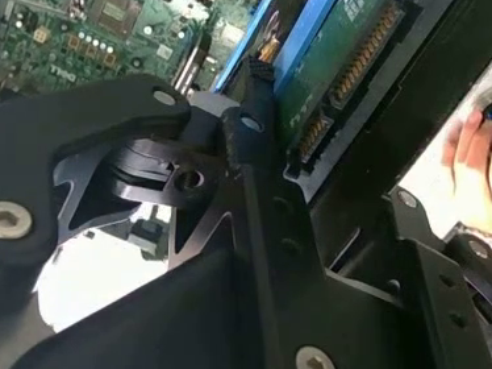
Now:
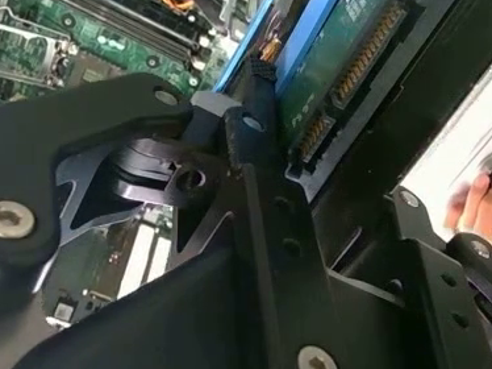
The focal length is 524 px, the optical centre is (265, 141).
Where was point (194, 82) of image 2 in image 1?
[205, 16]
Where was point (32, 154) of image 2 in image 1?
on the gripper
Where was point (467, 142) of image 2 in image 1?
hidden
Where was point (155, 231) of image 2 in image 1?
hidden
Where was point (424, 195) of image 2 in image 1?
hidden
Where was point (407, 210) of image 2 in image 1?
on the gripper
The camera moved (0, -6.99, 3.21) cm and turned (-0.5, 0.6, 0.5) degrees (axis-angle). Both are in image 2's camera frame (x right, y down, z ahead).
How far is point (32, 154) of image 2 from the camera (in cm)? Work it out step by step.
In image 1: it moves with the camera, so can't triangulate
Depth ≈ 7.8 cm
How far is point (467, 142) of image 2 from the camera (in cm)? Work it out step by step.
In image 1: hidden, so can't triangulate
Depth ≈ 50.9 cm
